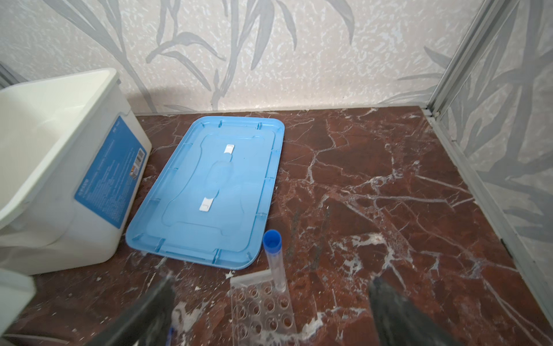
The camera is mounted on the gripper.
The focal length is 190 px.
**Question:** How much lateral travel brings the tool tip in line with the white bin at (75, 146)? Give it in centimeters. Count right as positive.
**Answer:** -27.3

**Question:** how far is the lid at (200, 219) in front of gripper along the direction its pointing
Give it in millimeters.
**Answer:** 224

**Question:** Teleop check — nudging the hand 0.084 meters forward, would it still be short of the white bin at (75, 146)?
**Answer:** Yes

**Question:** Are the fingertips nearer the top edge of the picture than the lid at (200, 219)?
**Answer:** No

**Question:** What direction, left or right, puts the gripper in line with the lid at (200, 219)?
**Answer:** left

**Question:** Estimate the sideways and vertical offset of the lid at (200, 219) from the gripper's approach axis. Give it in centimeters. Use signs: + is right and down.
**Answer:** -12.2, 14.2

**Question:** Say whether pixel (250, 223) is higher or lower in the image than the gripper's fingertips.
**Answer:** Higher

